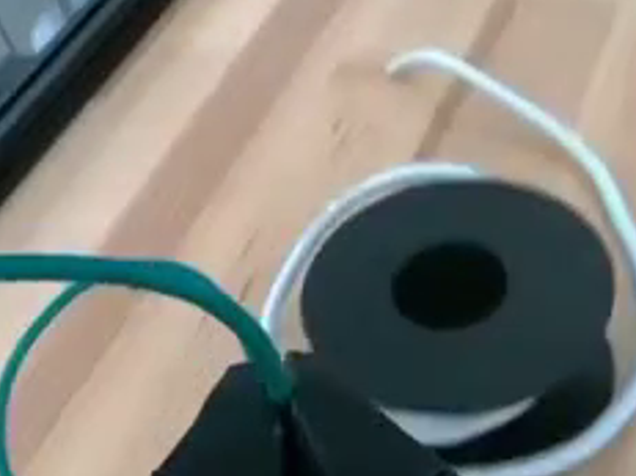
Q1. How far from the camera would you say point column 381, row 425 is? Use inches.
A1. 3.4in

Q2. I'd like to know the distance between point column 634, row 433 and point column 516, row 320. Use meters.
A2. 0.040m

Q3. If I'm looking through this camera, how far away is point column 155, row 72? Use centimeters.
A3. 34.8cm

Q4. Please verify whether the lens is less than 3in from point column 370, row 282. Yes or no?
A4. no

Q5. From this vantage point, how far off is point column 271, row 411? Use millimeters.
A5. 88mm

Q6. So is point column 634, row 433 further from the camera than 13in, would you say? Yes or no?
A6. no

